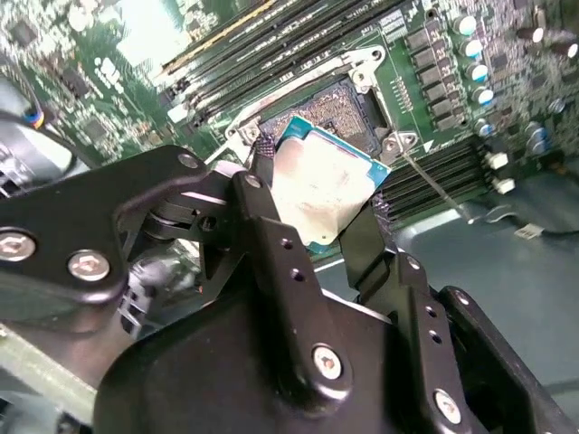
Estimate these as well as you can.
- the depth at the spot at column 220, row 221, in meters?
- About 0.105 meters.
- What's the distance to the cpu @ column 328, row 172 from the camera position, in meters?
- Around 0.141 meters.
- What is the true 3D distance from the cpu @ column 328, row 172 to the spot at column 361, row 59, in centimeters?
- Roughly 8.9 centimeters in a straight line.
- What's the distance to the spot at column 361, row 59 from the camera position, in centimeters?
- Roughly 19.4 centimeters from the viewpoint.
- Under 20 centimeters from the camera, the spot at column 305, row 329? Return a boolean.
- true
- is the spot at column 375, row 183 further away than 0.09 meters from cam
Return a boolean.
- true
